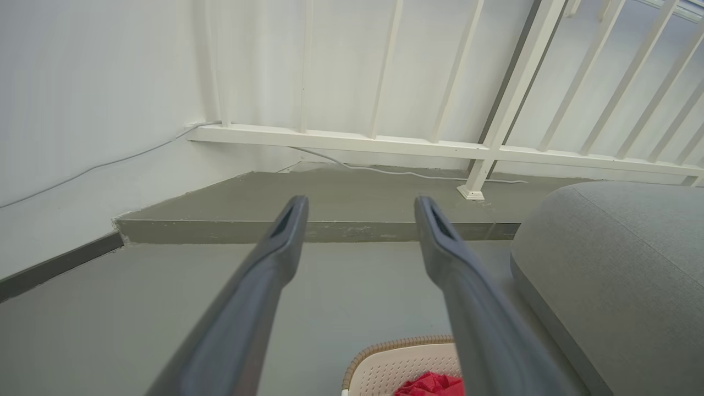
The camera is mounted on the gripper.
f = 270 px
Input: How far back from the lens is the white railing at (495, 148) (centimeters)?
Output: Somewhere near 81.0 centimeters.
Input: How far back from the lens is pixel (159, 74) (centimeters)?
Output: Somewhere near 53.5 centimeters.
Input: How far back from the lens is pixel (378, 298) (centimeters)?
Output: Somewhere near 60.9 centimeters.
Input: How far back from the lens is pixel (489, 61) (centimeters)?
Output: Somewhere near 79.6 centimeters.
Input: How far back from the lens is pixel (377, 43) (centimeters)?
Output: Somewhere near 80.8 centimeters.
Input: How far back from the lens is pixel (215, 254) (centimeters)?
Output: Somewhere near 64.9 centimeters.
